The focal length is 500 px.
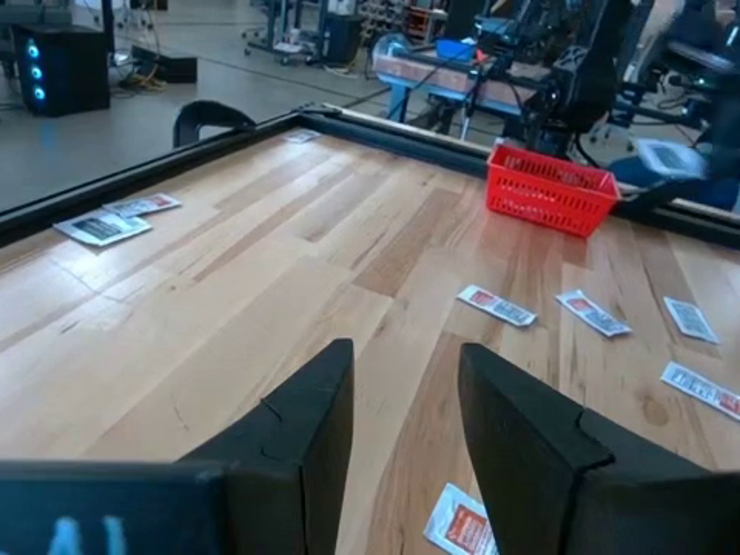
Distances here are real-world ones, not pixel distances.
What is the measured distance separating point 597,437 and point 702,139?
47.3 centimetres

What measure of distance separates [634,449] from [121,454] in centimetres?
24.8

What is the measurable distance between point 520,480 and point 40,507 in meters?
0.064

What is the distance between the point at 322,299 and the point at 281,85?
12.224 feet

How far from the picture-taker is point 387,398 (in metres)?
0.306

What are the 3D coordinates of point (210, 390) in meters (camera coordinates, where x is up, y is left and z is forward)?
(-0.066, 0.093, 0.288)

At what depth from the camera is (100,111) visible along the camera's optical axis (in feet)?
10.040

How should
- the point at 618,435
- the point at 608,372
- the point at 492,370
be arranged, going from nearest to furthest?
the point at 618,435
the point at 492,370
the point at 608,372

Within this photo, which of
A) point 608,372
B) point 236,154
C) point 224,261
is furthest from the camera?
point 236,154

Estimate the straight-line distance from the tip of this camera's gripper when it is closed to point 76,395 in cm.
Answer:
23.9

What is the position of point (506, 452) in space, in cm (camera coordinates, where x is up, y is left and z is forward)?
(-2.9, -2.2, 8.1)

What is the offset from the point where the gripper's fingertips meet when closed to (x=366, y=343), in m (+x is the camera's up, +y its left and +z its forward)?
(-0.025, 0.013, 0.239)

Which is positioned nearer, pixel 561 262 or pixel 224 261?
pixel 224 261

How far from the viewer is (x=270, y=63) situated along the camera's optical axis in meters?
4.308

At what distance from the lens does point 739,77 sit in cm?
39.2

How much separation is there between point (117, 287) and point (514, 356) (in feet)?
0.955

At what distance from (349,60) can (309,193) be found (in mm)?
4152

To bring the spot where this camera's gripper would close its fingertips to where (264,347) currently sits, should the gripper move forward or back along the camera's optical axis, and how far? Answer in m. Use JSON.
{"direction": "forward", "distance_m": 0.219}

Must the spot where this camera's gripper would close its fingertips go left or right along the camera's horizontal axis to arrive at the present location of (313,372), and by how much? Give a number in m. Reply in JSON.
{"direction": "left", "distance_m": 0.020}

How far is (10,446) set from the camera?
0.238 meters

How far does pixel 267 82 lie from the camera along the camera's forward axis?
149.29 inches

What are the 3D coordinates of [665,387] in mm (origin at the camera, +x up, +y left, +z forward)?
(-81, -217, 364)

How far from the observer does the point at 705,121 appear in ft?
1.414

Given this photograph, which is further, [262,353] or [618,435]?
[262,353]

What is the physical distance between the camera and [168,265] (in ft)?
1.284

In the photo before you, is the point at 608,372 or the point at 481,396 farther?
the point at 608,372

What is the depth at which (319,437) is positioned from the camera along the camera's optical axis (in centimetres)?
6.5
